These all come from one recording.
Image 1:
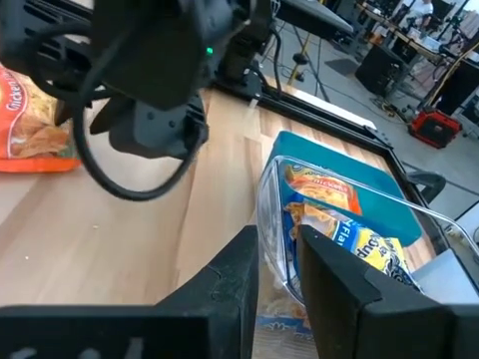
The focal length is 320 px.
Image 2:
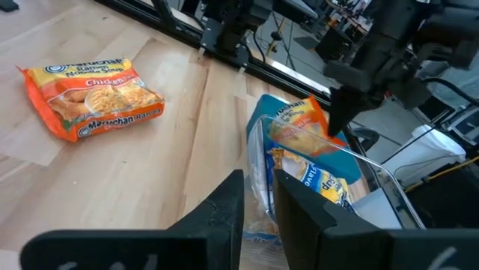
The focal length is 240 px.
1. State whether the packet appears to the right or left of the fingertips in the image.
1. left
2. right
1.
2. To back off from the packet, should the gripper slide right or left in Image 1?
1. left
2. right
1.
